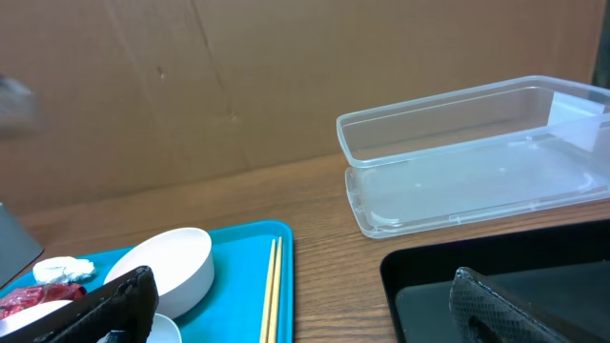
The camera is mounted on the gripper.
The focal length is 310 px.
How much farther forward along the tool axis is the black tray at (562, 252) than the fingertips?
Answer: 0.156 m.
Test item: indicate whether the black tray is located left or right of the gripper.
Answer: Right.
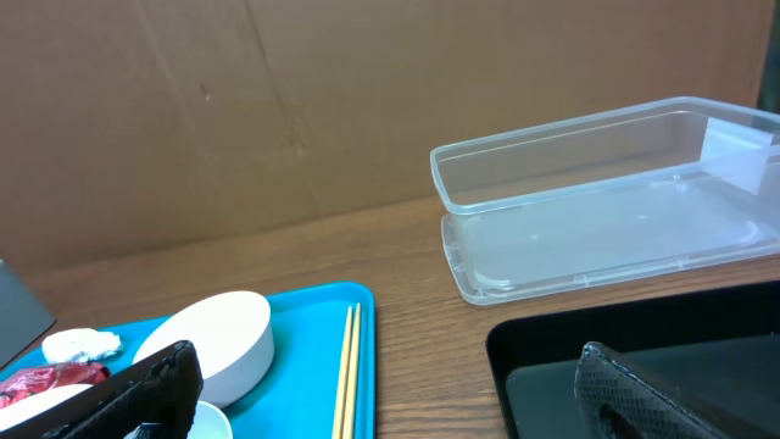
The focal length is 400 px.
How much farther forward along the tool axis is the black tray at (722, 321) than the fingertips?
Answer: 0.156 m.
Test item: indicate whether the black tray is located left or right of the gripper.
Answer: Right.
